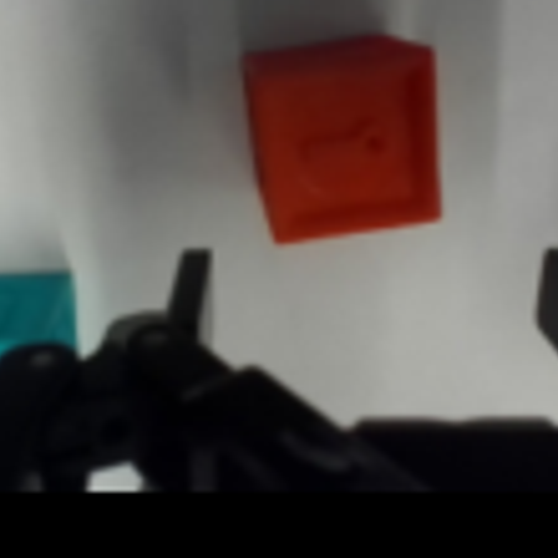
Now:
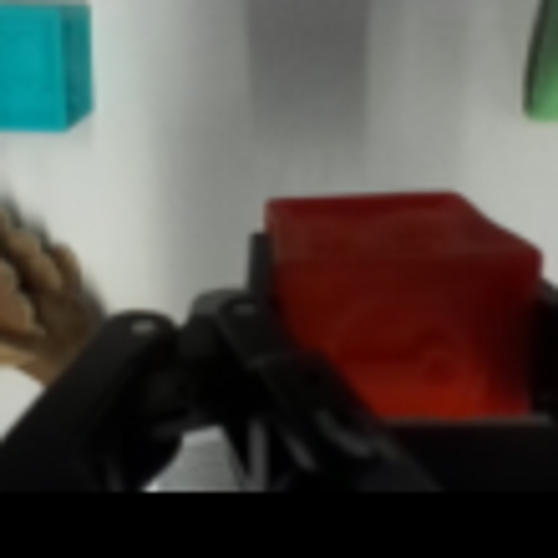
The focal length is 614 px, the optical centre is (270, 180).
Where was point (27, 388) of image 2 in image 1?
out of view
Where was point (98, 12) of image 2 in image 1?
[81, 278]
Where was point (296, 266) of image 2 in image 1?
moved
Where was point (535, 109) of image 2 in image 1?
out of view
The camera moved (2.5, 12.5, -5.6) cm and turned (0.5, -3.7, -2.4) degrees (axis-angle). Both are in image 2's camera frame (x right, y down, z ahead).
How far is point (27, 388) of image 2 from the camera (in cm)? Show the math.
Match in image 1: out of view, so can't triangulate
Depth by eye ≈ 36.5 cm
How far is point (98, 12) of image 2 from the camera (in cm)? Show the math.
Match in image 1: (81, 278)
Lens distortion: small
Corrected for the turn = (81, 278) rotated by (-0.5, 3.7, 2.4) degrees = (119, 275)
Shift in y = 275 - 12 = 263 px
Pixels from centre = 275 - 180 = 95 px
Depth = (focal length · move down - pixels from centre · move ahead) / shift = (614 · 12.5 - 95 · (-5.6)) / 263 = (7675 - (-532)) / 263 = 8207 / 263 = 31.2 cm
